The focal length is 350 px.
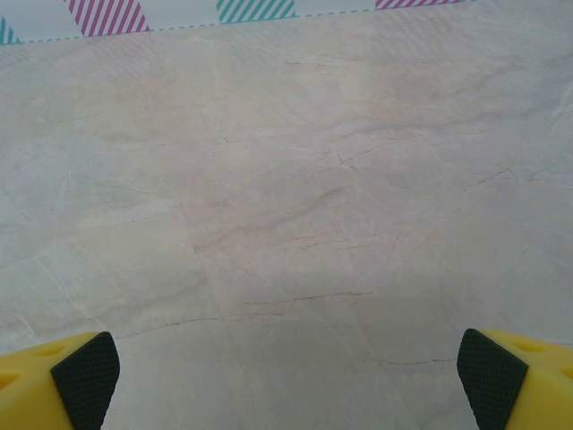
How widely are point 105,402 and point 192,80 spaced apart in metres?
0.290

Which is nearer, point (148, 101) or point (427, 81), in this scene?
point (427, 81)

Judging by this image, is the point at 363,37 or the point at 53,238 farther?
the point at 363,37

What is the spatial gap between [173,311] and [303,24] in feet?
1.035

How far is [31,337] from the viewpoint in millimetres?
181

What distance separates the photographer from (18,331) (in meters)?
0.183

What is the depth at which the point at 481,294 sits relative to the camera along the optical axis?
166 millimetres

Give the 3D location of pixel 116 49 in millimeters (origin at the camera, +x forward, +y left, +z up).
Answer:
(378, 179, 180)

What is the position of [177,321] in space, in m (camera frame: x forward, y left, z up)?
(0.177, 0.053, -0.053)

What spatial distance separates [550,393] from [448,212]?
146mm

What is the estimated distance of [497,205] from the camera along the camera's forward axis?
196mm

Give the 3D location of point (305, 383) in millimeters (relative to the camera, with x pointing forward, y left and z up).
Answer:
(152, -10, -73)

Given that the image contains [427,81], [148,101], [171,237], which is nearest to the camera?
[171,237]

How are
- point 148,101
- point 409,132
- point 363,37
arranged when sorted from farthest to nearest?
point 363,37 → point 148,101 → point 409,132

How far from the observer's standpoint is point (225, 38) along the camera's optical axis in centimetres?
36.3

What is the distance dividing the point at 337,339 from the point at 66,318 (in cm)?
14.2

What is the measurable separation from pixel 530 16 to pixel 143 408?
42.5 centimetres

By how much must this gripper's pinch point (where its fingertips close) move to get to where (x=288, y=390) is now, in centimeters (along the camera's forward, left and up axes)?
(5.8, -0.1, -4.0)

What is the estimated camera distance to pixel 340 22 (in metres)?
0.353

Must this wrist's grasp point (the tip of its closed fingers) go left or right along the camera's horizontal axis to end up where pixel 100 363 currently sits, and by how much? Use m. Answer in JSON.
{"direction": "left", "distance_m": 0.046}

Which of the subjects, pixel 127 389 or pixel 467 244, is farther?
pixel 467 244

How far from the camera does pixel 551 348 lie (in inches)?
2.98

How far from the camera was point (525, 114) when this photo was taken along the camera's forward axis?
23.9cm

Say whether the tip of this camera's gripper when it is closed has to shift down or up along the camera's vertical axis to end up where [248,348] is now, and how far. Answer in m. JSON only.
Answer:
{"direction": "down", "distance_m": 0.026}

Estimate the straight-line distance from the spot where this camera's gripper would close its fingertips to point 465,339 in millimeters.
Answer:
46

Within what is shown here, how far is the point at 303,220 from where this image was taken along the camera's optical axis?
0.675ft

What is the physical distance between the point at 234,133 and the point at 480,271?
0.605ft
